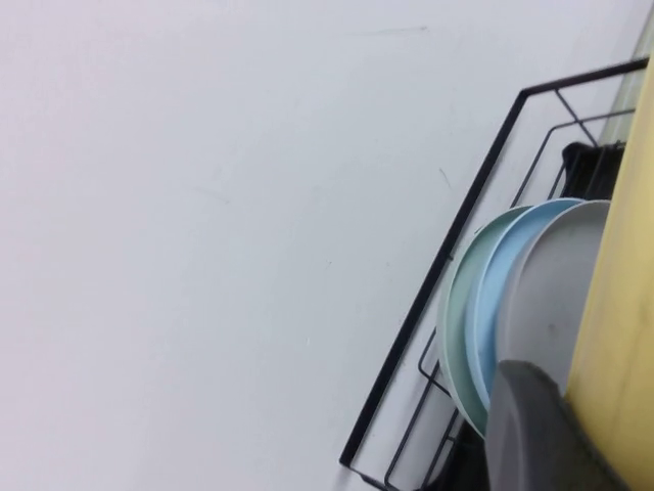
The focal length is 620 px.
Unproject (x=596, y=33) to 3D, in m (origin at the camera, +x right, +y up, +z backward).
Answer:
(0.331, 0.268, -0.754)

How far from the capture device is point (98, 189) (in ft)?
1.361

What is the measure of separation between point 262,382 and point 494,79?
0.395m

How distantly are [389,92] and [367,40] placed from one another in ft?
0.161

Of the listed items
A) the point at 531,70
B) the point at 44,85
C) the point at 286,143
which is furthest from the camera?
the point at 531,70

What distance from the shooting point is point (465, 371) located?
1.350 feet

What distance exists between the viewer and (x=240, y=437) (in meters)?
0.467

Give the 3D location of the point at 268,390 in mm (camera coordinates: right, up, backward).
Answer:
(-43, -106, -483)

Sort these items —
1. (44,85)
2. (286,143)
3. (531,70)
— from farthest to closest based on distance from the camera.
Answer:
(531,70) > (286,143) > (44,85)

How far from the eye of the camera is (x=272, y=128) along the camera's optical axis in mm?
492

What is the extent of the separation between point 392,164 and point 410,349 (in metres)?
0.174

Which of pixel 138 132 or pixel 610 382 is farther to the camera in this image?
pixel 138 132

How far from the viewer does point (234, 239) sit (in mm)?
471

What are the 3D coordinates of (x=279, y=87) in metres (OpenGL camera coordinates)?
(-0.035, 0.134, -0.496)

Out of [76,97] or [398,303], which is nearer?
[76,97]

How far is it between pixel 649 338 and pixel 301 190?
1.391ft

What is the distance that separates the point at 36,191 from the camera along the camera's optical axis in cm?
39.1

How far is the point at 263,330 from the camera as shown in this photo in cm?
48.2

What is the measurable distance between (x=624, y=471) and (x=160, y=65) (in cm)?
41.7

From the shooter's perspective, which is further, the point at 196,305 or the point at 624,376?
the point at 196,305

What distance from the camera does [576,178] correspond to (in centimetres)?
66.1

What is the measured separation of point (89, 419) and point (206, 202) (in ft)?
0.556

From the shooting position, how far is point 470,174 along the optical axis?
24.22 inches
